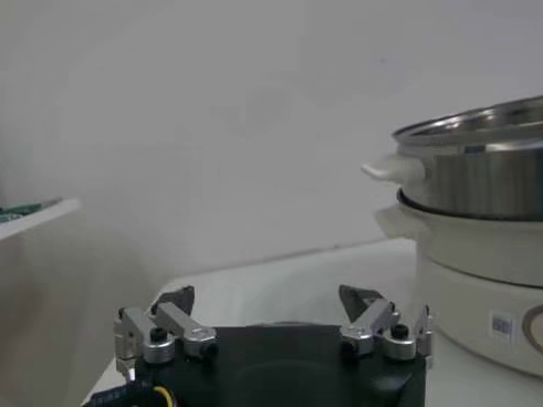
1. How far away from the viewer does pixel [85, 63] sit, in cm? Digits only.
66.7
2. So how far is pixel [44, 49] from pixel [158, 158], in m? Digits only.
0.298
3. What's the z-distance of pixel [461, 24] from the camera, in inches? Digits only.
24.9
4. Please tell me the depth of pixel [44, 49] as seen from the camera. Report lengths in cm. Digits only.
66.5
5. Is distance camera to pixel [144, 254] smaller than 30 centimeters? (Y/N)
N
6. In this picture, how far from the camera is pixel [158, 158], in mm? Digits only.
699
